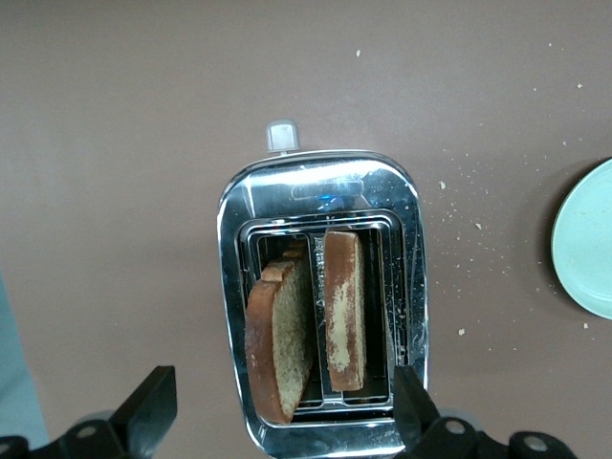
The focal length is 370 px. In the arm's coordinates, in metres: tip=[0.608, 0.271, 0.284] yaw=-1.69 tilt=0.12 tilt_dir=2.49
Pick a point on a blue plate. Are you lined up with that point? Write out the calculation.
Blue plate: pixel (583, 225)
Spot straight below the gripper: (308, 273)
Gap right in the image: about 0.314 m
Gap up in the image: about 0.014 m
Image right, in the arm's axes = (cos(yaw), sin(yaw)) = (cos(-1.69), sin(-1.69)) = (-0.119, -0.993)
Image up, in the arm's axes = (-sin(yaw), cos(yaw)) = (0.993, -0.119)
Move = gap right * image right + gap up * image up = 0.314 * (-0.119, -0.993) + 0.014 * (0.993, -0.119) = (-0.023, -0.313) m
Target = tip + move = (0.608, 0.271) + (-0.023, -0.313) = (0.585, -0.042) m
Distance to move = sqrt((-0.023)^2 + (-0.313)^2) = 0.314 m
Lined up (within 0.02 m)? 0.314 >= 0.02, so no
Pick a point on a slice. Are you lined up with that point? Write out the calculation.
Slice: pixel (342, 252)
Spot straight below the gripper: (308, 273)
Gap right in the image: about 0.028 m
Gap up in the image: about 0.039 m
Image right, in the arm's axes = (cos(yaw), sin(yaw)) = (cos(-1.69), sin(-1.69)) = (-0.119, -0.993)
Image up, in the arm's axes = (-sin(yaw), cos(yaw)) = (0.993, -0.119)
Move = gap right * image right + gap up * image up = 0.028 * (-0.119, -0.993) + 0.039 * (0.993, -0.119) = (0.035, -0.032) m
Target = tip + move = (0.608, 0.271) + (0.035, -0.032) = (0.643, 0.239) m
Distance to move = sqrt(0.035^2 + (-0.032)^2) = 0.047 m
Lined up (within 0.02 m)? 0.047 >= 0.02, so no
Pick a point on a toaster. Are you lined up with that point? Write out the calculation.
Toaster: pixel (290, 196)
Spot straight below the gripper: (308, 273)
Gap right in the image: about -0.008 m
Gap up in the image: about 0.069 m
Image right, in the arm's axes = (cos(yaw), sin(yaw)) = (cos(-1.69), sin(-1.69)) = (-0.119, -0.993)
Image up, in the arm's axes = (-sin(yaw), cos(yaw)) = (0.993, -0.119)
Move = gap right * image right + gap up * image up = -0.008 * (-0.119, -0.993) + 0.069 * (0.993, -0.119) = (0.069, 0.000) m
Target = tip + move = (0.608, 0.271) + (0.069, 0.000) = (0.677, 0.271) m
Distance to move = sqrt(0.069^2 + 0.000^2) = 0.069 m
Lined up (within 0.02 m)? 0.069 >= 0.02, so no
